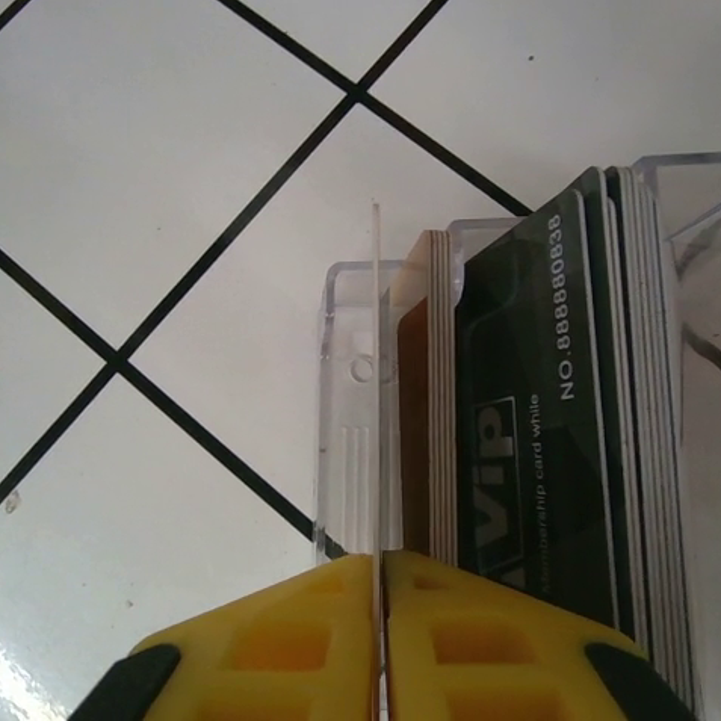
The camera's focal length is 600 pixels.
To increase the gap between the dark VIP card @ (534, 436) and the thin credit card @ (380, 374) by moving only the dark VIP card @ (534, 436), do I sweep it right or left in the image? right
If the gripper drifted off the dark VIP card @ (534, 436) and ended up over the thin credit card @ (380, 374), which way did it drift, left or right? left
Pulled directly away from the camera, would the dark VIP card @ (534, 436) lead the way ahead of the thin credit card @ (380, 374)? no
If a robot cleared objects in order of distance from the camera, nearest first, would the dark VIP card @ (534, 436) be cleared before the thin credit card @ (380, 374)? yes
